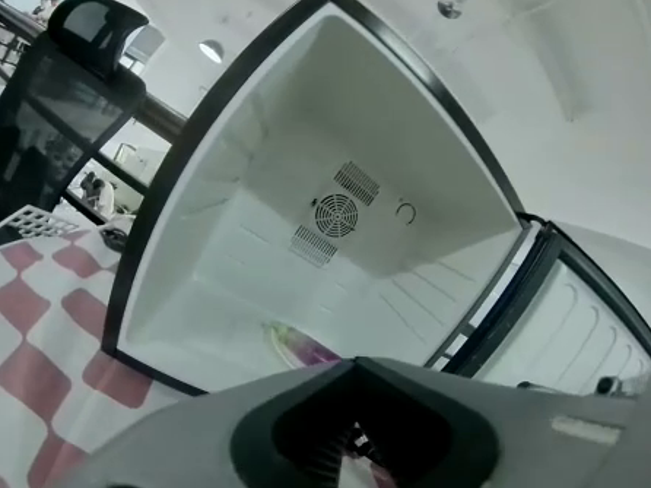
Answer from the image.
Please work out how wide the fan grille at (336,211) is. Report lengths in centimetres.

Approx. 8.1 cm.

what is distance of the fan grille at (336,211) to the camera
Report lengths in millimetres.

Approx. 410 mm.

